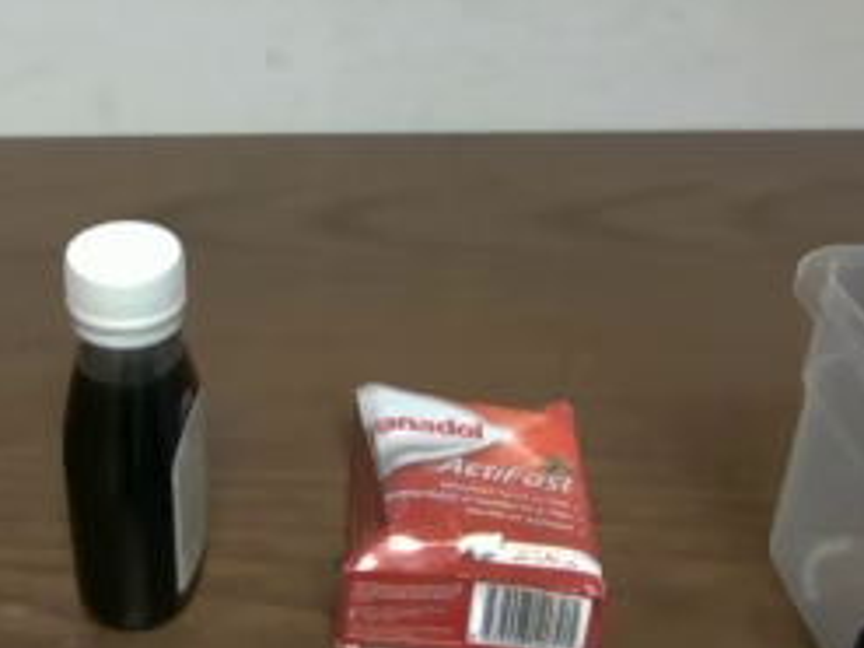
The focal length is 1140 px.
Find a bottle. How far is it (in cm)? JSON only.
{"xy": [138, 390], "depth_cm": 28.4}
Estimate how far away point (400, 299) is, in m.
0.477
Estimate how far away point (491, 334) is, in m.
0.455
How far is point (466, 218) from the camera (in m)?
0.539
